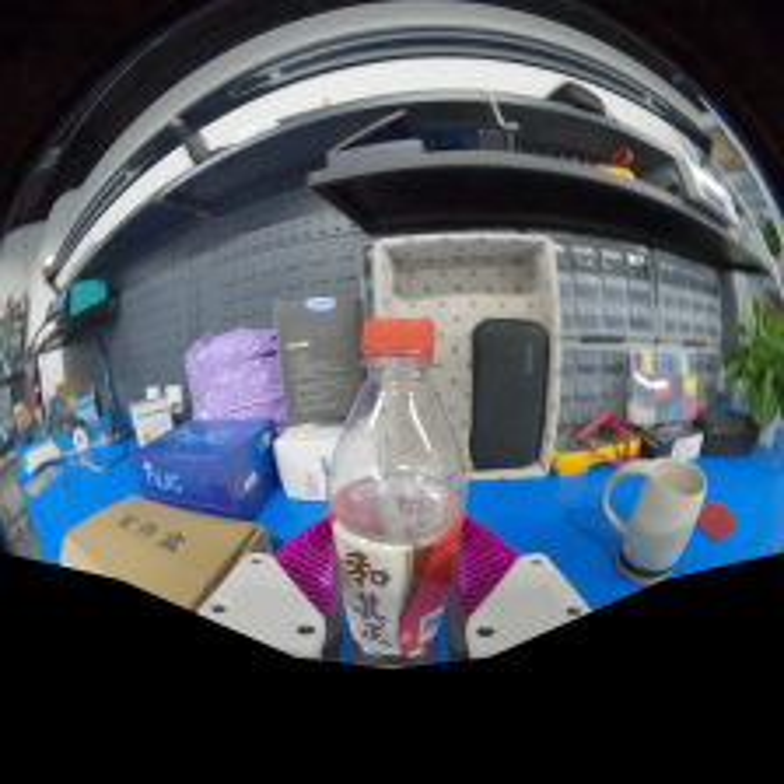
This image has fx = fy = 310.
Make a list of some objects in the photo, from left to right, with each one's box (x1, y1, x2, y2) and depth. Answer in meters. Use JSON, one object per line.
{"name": "white box", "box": [130, 399, 175, 448], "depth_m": 0.621}
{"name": "blue box", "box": [133, 420, 280, 522], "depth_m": 0.300}
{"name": "purple plastic bag", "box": [186, 329, 287, 430], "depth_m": 0.471}
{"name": "white box", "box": [273, 424, 343, 500], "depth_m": 0.390}
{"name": "dark gray box", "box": [273, 298, 364, 424], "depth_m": 0.447}
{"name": "red round lid", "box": [364, 318, 434, 364], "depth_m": 0.100}
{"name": "beige fabric storage bin", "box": [371, 231, 560, 480], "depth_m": 0.440}
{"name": "black rectangular case", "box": [469, 318, 550, 469], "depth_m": 0.380}

